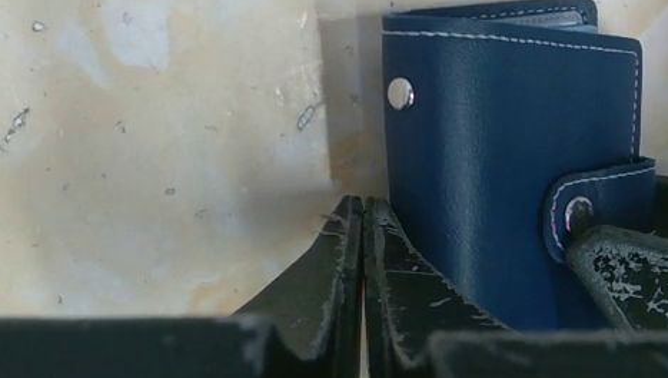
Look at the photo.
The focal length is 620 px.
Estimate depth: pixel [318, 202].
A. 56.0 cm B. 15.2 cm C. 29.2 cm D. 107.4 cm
B. 15.2 cm
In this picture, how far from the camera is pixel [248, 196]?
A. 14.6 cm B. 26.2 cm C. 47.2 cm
A. 14.6 cm
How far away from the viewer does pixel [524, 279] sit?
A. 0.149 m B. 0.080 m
A. 0.149 m
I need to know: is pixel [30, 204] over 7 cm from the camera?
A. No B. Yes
B. Yes
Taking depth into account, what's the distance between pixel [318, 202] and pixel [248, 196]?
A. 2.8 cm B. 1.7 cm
B. 1.7 cm
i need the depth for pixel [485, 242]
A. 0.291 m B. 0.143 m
B. 0.143 m
